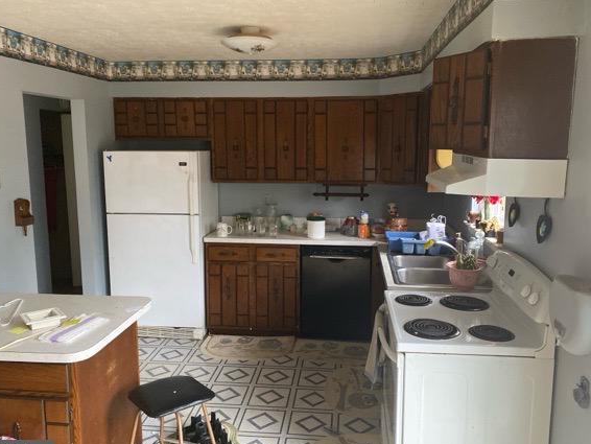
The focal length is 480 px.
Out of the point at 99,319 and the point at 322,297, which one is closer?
the point at 99,319

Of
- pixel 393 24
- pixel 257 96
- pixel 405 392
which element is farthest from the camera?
pixel 257 96

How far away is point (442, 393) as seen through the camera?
196cm

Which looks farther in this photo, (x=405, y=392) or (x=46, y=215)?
(x=46, y=215)

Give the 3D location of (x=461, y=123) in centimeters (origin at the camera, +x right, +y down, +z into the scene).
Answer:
(72, -43, 209)

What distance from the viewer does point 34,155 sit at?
4.69m

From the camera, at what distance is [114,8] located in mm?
2657

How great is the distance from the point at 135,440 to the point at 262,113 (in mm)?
2768

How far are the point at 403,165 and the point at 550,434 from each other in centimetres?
254

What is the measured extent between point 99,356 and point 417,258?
2.20 metres

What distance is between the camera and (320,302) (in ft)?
13.5

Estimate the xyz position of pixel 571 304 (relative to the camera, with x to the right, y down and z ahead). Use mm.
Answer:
(923, 275, 1601)

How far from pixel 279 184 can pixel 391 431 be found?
9.15 feet

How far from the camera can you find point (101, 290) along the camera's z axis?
176 inches

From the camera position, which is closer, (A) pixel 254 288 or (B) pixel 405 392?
(B) pixel 405 392

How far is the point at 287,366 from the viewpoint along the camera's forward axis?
12.2ft

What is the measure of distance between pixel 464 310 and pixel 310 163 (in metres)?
2.22

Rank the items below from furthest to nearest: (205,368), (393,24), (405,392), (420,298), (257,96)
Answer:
(257,96)
(205,368)
(393,24)
(420,298)
(405,392)

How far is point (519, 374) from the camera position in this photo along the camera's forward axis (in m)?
1.93

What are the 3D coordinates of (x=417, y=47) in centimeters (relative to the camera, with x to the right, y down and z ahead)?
(94, -135, 370)

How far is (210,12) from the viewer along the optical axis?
8.85 feet

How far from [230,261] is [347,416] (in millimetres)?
1710

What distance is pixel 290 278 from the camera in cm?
414
